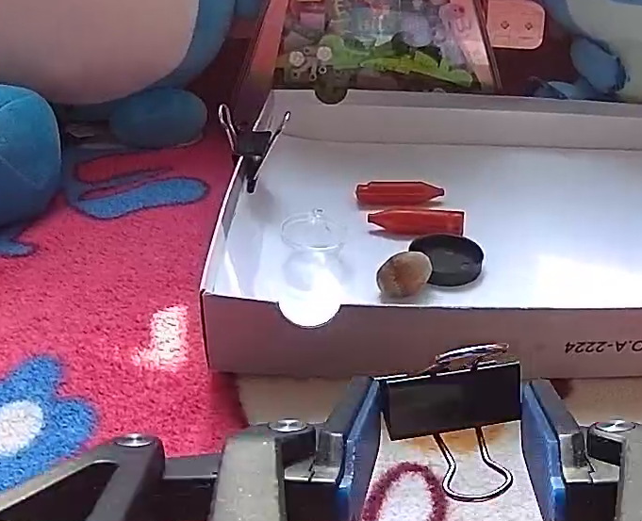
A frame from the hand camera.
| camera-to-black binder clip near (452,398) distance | 6.0 inches |
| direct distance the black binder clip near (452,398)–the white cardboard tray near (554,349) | 4.1 inches |
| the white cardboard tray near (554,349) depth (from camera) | 9.5 inches |
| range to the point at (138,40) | 15.6 inches |
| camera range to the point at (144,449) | 4.0 inches |
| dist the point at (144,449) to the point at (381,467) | 5.2 inches |
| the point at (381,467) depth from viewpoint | 8.7 inches |
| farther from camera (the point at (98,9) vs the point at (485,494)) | the point at (98,9) |
